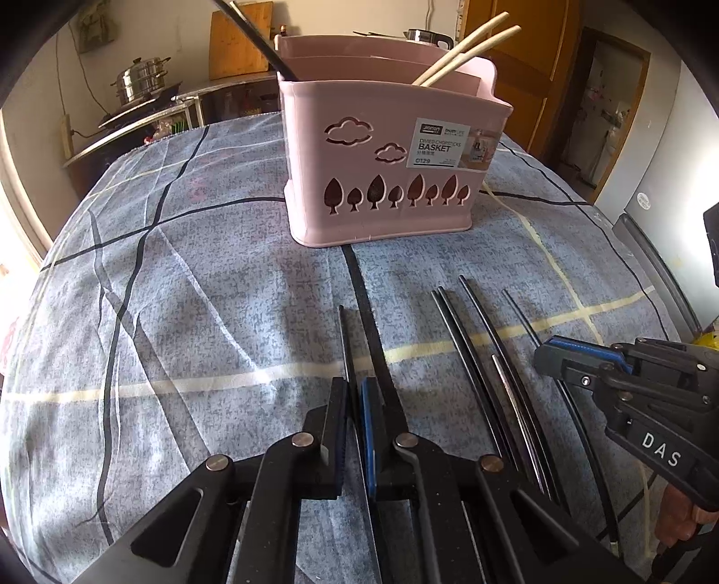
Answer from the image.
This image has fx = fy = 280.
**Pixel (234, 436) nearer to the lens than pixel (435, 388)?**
Yep

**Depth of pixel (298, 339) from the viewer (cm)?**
14.0 centimeters

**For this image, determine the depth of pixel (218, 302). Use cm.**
14.9 centimeters

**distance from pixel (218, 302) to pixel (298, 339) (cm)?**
5.6 centimeters

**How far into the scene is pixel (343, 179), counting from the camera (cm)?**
15.2 centimeters

